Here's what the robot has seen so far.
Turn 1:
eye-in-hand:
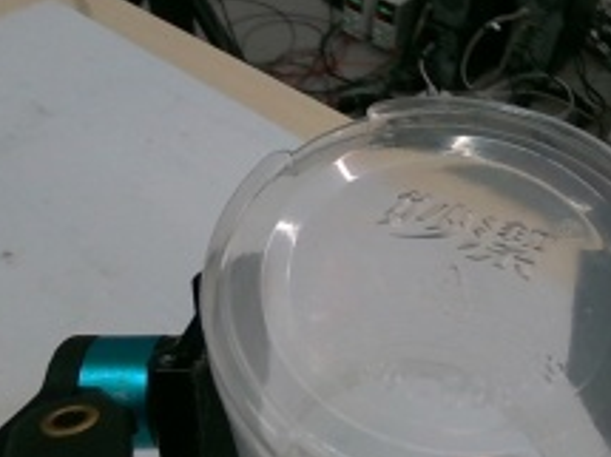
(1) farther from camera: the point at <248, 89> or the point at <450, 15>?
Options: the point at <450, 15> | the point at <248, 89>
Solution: the point at <450, 15>
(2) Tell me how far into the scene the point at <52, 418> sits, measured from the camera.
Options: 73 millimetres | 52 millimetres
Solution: 73 millimetres
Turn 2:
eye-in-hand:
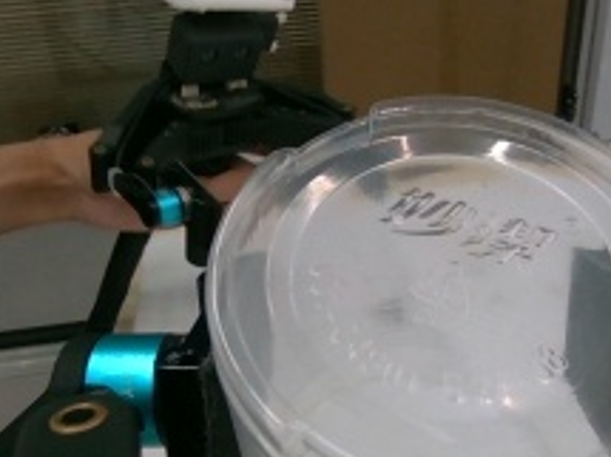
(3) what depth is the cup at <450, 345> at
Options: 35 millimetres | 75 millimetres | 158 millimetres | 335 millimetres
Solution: 75 millimetres
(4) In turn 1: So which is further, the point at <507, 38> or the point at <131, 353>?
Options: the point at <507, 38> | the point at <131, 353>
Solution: the point at <507, 38>
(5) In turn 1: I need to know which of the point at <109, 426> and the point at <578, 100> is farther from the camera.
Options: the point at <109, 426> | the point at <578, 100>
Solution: the point at <578, 100>
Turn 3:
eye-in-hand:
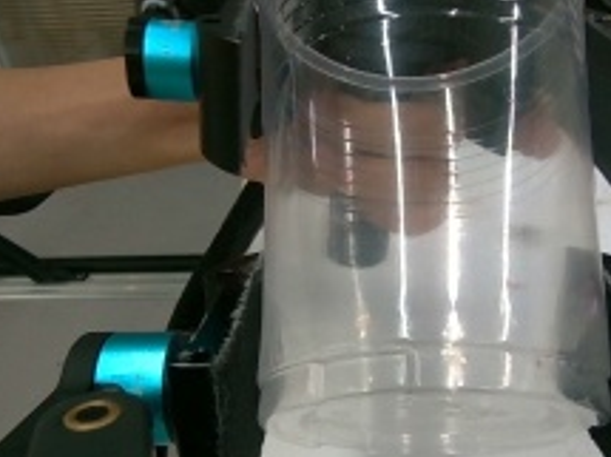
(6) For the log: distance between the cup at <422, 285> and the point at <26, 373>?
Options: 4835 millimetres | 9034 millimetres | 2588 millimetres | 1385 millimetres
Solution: 1385 millimetres
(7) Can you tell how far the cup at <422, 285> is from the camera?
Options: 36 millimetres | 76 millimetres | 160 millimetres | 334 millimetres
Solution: 76 millimetres
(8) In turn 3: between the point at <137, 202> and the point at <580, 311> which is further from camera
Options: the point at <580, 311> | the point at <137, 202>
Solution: the point at <137, 202>
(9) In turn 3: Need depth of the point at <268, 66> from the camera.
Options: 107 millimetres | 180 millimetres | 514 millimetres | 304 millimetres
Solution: 107 millimetres
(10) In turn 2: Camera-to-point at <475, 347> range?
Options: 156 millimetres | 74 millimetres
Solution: 74 millimetres
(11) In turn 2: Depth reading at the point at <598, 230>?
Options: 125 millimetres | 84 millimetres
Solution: 84 millimetres
